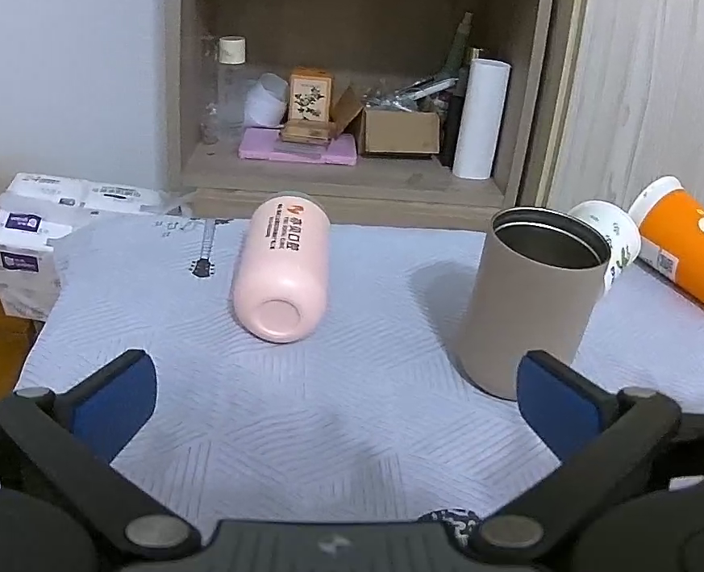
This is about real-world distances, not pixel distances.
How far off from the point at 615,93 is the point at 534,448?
0.539 meters

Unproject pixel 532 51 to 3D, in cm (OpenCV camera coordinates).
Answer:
(23.9, -30.1, 71.8)

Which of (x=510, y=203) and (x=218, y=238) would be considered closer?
(x=218, y=238)

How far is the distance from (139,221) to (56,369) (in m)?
0.197

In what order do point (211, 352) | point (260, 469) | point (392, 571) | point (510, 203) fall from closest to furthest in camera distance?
1. point (392, 571)
2. point (260, 469)
3. point (211, 352)
4. point (510, 203)

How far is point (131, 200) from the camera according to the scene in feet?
3.190

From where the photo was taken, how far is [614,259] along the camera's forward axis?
441 millimetres

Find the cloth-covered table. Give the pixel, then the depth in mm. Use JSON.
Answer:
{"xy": [364, 429], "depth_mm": 336}

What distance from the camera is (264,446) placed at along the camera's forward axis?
0.316 meters

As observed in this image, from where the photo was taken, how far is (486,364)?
0.357m

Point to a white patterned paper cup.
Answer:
(611,233)

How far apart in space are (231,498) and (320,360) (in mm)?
123

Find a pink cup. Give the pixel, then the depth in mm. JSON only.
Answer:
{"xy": [285, 265], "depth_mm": 368}

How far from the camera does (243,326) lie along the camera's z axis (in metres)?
0.402

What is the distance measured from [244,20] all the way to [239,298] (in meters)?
0.734

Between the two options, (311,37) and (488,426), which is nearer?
(488,426)

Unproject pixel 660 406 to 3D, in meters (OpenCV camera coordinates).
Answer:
(0.052, 0.022, 0.092)

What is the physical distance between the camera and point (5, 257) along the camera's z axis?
2.887ft

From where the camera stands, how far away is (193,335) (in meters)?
0.388

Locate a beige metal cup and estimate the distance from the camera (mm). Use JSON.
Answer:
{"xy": [537, 308], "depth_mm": 323}

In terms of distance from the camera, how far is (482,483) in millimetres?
308

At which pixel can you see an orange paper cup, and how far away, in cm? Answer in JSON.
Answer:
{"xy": [696, 248], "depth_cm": 46.5}
